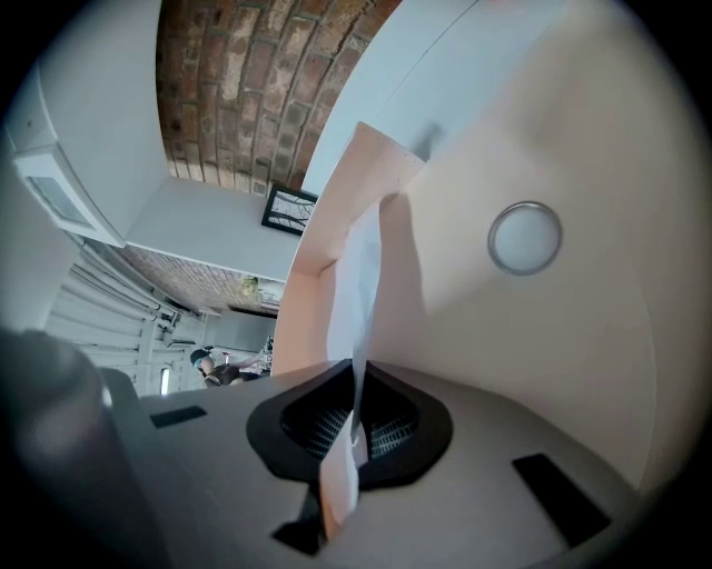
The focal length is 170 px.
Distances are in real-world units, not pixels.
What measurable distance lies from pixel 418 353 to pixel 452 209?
82 millimetres

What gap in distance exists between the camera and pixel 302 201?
414 millimetres

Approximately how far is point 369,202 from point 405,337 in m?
0.110

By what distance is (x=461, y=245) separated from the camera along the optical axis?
7.5 centimetres

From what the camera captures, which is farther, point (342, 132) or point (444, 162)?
point (342, 132)

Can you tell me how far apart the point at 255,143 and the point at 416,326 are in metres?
0.556

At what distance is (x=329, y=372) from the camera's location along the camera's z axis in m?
0.089

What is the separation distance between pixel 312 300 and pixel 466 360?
18.0cm

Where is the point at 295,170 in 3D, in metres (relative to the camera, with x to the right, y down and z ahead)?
(-0.179, -0.323, 0.429)

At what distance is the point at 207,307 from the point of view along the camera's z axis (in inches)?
84.94

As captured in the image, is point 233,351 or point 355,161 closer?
point 355,161

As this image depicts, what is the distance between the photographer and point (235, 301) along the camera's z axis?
172.2 cm

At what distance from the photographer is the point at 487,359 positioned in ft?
0.173

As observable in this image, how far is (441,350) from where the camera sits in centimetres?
7.3

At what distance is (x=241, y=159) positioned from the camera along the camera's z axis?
0.373m

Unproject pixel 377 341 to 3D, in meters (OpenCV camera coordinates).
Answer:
(0.016, 0.045, 0.119)
